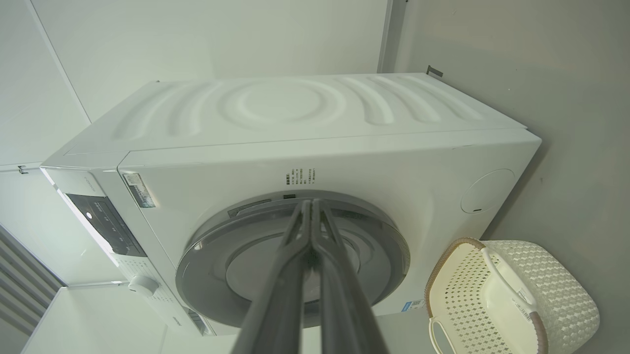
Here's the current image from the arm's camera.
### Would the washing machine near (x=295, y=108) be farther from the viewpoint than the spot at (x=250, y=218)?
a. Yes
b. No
a. Yes

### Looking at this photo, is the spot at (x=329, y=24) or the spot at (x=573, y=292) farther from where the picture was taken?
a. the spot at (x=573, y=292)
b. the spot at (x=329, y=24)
b. the spot at (x=329, y=24)

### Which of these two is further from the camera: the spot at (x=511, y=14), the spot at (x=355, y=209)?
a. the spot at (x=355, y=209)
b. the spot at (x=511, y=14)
b. the spot at (x=511, y=14)

